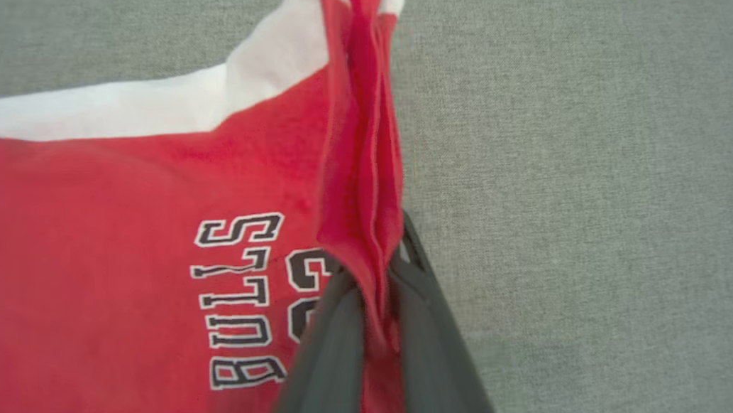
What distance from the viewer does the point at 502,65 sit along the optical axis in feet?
0.559

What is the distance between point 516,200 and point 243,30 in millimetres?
152

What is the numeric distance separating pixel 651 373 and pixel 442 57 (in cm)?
18.0

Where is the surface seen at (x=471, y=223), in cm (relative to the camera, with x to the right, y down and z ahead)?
(4.8, 0.8, 15.9)

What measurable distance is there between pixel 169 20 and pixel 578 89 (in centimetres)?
20.4

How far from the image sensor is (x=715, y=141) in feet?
0.588

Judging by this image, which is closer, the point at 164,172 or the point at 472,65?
the point at 164,172

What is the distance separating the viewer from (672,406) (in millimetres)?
163

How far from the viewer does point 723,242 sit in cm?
17.3

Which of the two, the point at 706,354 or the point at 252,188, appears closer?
the point at 252,188

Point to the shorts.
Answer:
(92, 254)

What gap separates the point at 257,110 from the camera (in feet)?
0.444

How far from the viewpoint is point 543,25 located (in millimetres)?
176

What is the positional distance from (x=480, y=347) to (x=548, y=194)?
7.7cm

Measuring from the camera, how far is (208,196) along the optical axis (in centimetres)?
13.2

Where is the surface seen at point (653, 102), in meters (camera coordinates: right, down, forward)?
(0.152, -0.055, 0.177)

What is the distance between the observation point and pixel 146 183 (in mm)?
131
